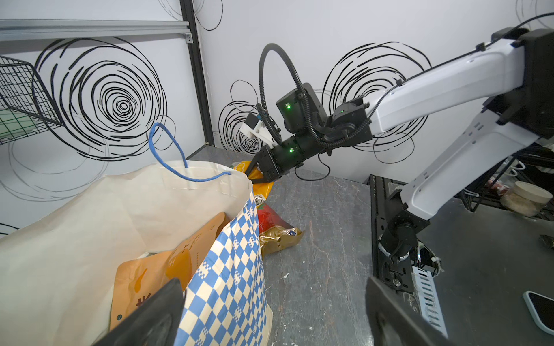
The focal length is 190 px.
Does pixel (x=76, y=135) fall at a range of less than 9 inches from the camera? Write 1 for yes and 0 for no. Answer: 0
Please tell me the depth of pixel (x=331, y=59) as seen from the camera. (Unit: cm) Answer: 59.9 centimetres
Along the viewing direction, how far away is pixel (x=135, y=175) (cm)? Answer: 29.4 centimetres
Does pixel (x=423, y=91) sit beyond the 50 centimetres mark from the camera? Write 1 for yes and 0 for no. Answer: 0
